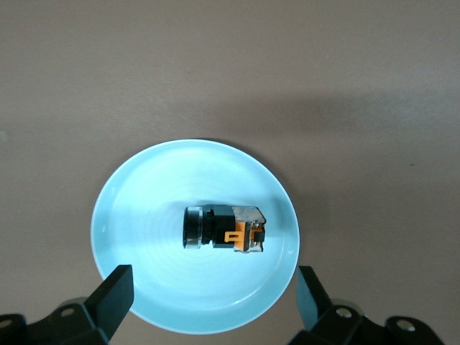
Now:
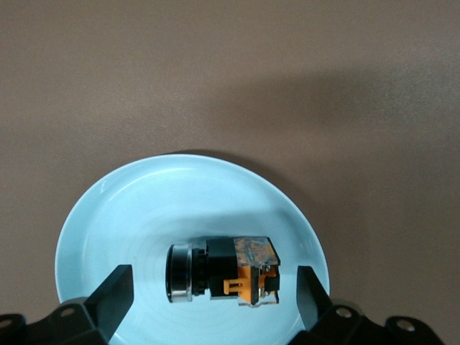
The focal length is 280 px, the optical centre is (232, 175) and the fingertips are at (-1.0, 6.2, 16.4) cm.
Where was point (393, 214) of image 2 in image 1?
[348, 195]
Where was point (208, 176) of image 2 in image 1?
[216, 158]
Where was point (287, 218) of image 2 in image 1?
[272, 193]
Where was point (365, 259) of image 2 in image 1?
[326, 228]
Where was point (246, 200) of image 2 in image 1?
[243, 178]
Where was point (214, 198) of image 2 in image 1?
[219, 175]
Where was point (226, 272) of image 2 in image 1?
[227, 226]
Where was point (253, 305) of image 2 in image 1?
[244, 251]
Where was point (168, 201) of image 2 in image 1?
[184, 175]
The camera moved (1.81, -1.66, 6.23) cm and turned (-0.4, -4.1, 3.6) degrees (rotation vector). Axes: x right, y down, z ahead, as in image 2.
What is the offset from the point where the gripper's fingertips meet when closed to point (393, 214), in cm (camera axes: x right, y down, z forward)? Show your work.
Same point in image 1: (348, 195)
Lens distortion: small
With the camera's turn undone = (348, 195) rotated by (0.4, 4.1, -3.6) degrees = (373, 185)
Disparity in y = 185 − 214 = -29 px
Pixels from centre = 185 − 175 = 10 px
Depth = (focal length × move down − pixels from centre × move ahead) / disparity = (280 × (-1.66) − 10 × 6.23) / (-29) = (-464.8 − 62.3) / (-29) = -527.1 / (-29) = 18.2 cm
Right of the camera = (x − centre x) × depth / focal length = (393 − 232) × 18.2 / 280 = 10.5 cm
Down from the camera = (y − centre y) × depth / focal length = (214 − 175) × 18.2 / 280 = 2.5 cm
Offset = (right, down, depth) − fingertips = (10.5, 2.5, 18.2) − (-1.0, 6.2, 16.4) = (11.5, -3.7, 1.8) cm
Between the fingers? no
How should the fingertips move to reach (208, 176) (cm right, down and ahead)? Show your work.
Same point in image 1: (216, 158)
Lens distortion: small
With the camera's turn undone = (216, 158) rotated by (0.4, 4.1, -3.6) degrees = (235, 156)
Disparity in x = 235 − 208 = 27 px
Pixels from centre = 235 − 232 = 3 px
Depth = (focal length × move right − pixels from centre × move ahead) / disparity = (280 × 1.81 − 3 × 6.23) / 27 = (506.8 − 18.69) / 27 = 488.11 / 27 = 18.1 cm
Right of the camera = (x − centre x) × depth / focal length = (208 − 232) × 18.1 / 280 = -1.6 cm
Down from the camera = (y − centre y) × depth / focal length = (176 − 175) × 18.1 / 280 = 0.1 cm
Offset = (right, down, depth) − fingertips = (-1.6, 0.1, 18.1) − (-1.0, 6.2, 16.4) = (-0.6, -6.1, 1.7) cm
Between the fingers? no
